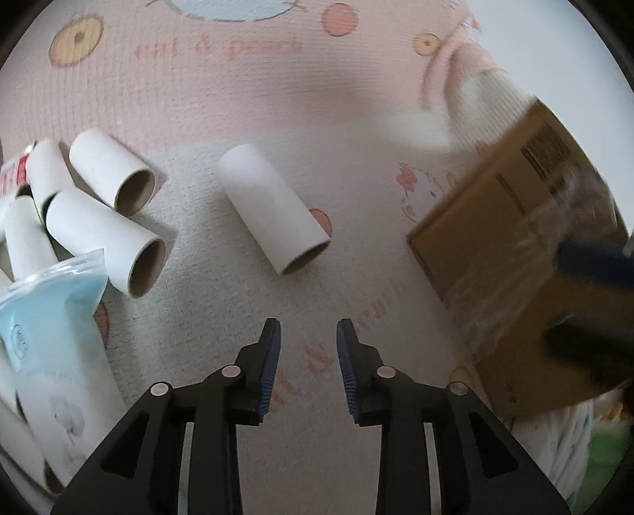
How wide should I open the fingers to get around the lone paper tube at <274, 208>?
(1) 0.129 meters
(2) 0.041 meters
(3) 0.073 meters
2
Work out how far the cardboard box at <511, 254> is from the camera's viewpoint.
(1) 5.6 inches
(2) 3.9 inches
1
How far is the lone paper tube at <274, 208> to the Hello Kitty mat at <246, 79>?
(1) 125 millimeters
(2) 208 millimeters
2
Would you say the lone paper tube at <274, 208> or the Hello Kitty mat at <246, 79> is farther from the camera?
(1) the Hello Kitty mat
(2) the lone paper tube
1
